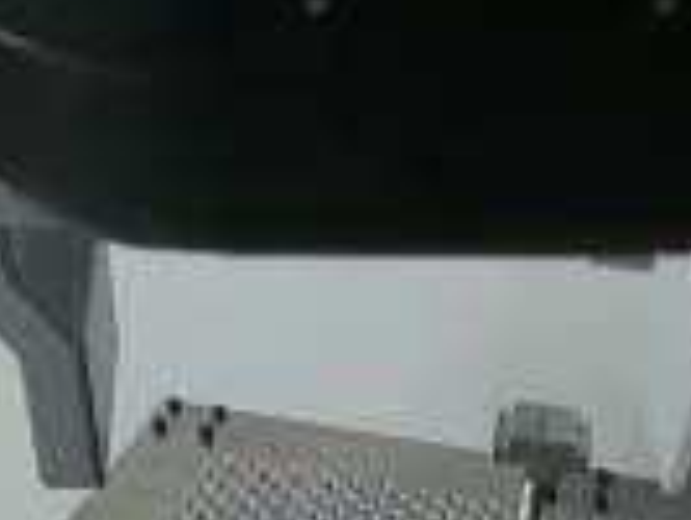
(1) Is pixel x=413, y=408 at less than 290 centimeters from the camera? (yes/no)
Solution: yes
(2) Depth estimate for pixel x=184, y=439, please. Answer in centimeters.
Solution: 95.6 centimeters
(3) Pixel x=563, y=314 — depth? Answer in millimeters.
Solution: 1419 millimeters
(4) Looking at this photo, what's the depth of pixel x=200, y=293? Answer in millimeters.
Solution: 1493 millimeters
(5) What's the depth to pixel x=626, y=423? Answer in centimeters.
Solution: 144.4 centimeters
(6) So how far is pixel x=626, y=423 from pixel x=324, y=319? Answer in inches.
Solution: 11.5 inches
